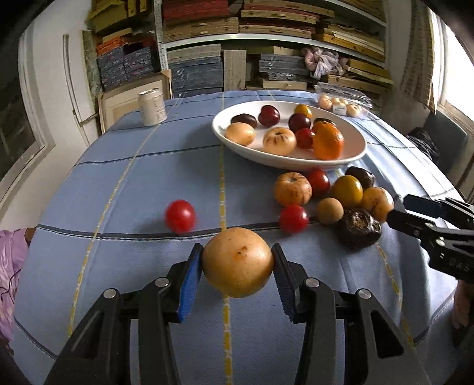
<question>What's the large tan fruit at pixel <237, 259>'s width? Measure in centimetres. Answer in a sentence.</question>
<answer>Width-wise, the large tan fruit at pixel <237, 259> comes in at 4 cm.</answer>
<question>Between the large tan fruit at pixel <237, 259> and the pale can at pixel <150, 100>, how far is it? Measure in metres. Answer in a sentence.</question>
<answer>A string stretched from the pale can at pixel <150, 100> to the large tan fruit at pixel <237, 259> would measure 0.41 m.</answer>
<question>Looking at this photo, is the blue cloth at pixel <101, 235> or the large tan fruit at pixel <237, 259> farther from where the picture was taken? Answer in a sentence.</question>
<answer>Given the blue cloth at pixel <101, 235> and the large tan fruit at pixel <237, 259>, the farther one from the lens is the blue cloth.</answer>
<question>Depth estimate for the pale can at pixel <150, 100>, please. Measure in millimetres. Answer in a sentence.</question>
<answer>From the lens, the pale can at pixel <150, 100> is about 336 mm away.</answer>
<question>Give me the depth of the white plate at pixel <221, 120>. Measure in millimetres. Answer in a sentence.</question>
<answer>The camera is separated from the white plate at pixel <221, 120> by 286 mm.</answer>
